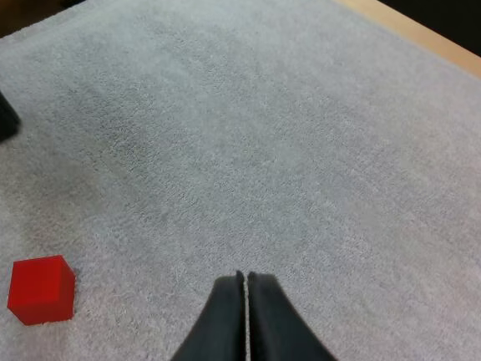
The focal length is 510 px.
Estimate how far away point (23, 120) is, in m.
0.572
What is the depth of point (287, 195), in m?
0.486
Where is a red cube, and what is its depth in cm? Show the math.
Location: (42, 285)
Opposite edges: (9, 294), (74, 286)
Apparent size = √((74 - 9)² + (294 - 286)²) = 65 px
Physical size ≈ 5.1 cm
Depth = focal length · physical size / apparent size = 510 · 5.1 / 65 = 40.0 cm
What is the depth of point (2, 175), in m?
0.524
